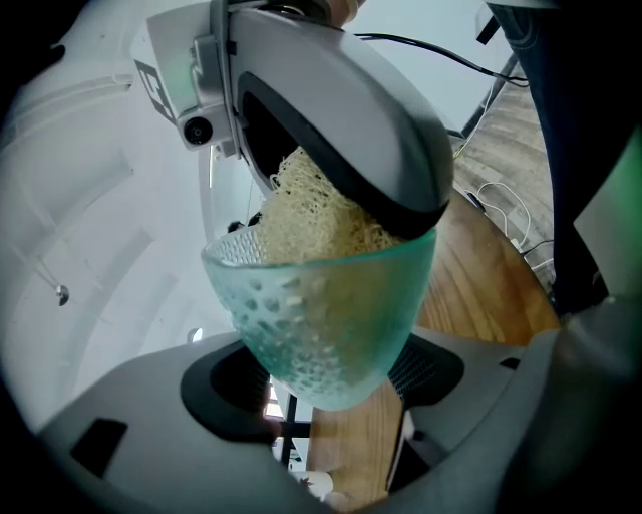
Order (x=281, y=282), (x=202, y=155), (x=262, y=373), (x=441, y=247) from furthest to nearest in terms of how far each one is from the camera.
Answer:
(x=202, y=155), (x=441, y=247), (x=262, y=373), (x=281, y=282)

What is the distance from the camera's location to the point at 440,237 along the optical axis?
235mm

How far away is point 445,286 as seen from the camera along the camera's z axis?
0.646 feet

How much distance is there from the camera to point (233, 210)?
3.652 m

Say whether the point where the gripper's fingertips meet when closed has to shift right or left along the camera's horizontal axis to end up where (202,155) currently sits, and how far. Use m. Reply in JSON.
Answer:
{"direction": "left", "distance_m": 1.246}

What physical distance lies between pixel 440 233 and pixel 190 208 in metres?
2.394

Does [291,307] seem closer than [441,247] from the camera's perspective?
Yes

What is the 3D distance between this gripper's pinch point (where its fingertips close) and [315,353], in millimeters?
70

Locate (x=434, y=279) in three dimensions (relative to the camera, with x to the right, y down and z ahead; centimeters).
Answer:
(19.1, 4.3, 22.2)

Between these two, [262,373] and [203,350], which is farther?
[262,373]

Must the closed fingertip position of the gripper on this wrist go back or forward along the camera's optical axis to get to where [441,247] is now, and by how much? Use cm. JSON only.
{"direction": "forward", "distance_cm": 11.8}

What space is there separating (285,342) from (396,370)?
6.6 centimetres

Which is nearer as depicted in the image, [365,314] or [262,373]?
[365,314]

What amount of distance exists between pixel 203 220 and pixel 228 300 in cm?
232.0

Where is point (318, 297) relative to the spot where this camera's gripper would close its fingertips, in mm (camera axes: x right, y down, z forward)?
(-9, -43, -75)

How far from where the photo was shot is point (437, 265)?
225 mm

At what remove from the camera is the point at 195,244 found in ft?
6.577

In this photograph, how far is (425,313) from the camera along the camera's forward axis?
21.3cm

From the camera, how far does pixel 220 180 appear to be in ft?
9.823

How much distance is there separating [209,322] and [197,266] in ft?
8.123

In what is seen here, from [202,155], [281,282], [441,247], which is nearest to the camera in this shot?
[281,282]

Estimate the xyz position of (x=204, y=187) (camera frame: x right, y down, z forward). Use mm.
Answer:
(-1412, -798, 1444)

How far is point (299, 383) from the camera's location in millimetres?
54

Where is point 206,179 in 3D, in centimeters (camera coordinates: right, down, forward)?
(-137.2, -88.4, 141.4)

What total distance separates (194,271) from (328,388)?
11.944ft

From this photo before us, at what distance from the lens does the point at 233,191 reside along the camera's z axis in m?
3.335

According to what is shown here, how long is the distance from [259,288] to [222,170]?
4.109 m
